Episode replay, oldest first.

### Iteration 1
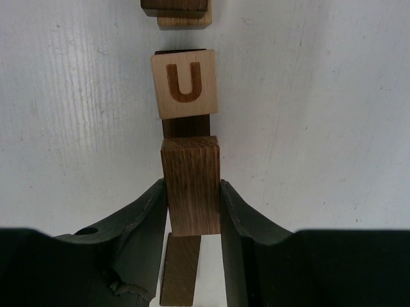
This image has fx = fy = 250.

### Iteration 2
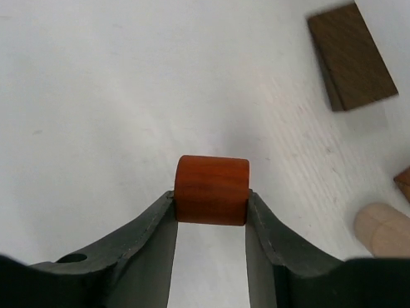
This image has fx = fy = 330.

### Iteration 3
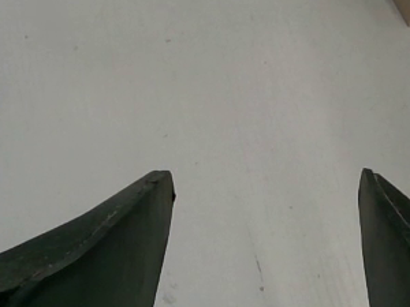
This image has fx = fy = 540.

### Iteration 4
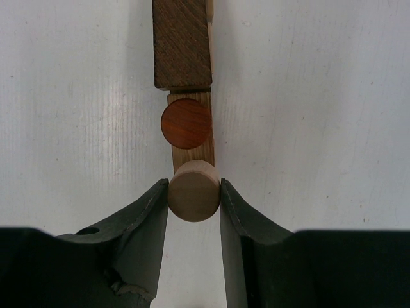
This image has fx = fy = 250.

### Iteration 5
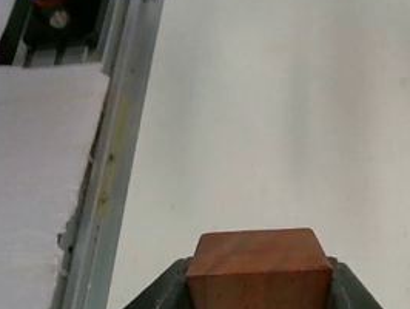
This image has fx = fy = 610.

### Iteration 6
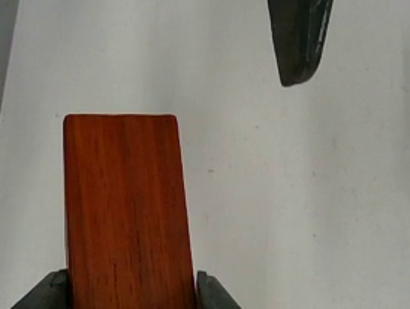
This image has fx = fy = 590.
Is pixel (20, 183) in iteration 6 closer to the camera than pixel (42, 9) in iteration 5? yep
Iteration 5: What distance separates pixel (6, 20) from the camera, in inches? 24.0in
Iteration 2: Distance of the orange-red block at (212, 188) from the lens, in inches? 5.1in
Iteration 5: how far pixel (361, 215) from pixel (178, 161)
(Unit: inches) 5.7in
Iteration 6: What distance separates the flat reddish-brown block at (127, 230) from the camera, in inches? 5.5in
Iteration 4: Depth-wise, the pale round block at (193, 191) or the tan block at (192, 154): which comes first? the pale round block
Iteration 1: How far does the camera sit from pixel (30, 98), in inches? 6.5in
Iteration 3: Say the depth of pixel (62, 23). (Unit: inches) 16.0in
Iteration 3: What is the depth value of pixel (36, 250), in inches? 3.8in
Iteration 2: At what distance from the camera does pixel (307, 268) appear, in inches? 2.6in
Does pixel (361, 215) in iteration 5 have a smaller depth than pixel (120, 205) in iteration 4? nope
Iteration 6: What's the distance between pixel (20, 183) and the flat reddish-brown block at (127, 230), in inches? 9.0in
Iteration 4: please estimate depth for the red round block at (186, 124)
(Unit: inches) 5.6in
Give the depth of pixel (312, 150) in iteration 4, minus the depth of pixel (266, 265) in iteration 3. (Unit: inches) -4.1in
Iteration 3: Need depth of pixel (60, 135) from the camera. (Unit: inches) 14.8in
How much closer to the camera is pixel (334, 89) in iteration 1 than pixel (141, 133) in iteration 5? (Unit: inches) 11.5in
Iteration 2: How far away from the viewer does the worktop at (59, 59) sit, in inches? 8.4in
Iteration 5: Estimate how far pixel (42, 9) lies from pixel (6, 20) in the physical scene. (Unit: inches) 1.8in
